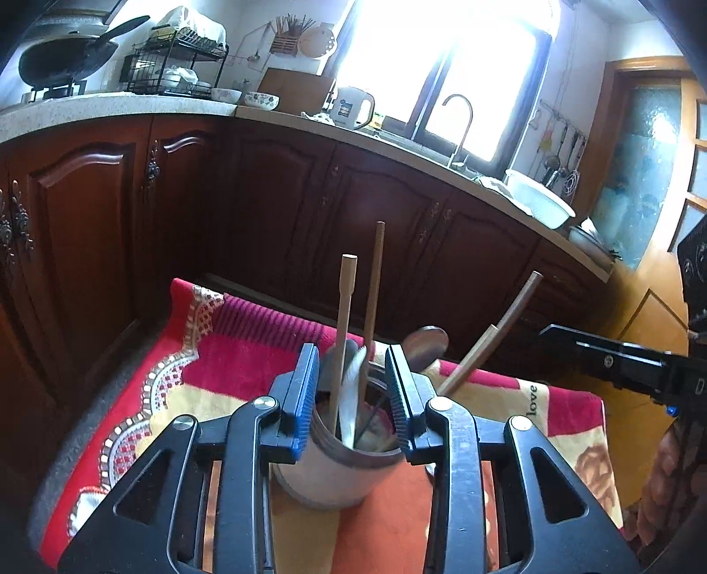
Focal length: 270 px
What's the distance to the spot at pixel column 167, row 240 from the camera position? 74.6 cm.
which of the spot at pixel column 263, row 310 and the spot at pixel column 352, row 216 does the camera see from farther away The spot at pixel column 352, row 216.
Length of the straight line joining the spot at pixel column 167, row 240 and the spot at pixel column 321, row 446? 87.2 cm.
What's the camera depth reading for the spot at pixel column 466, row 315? 104.6 cm.
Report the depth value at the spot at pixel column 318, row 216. 93.5 cm.
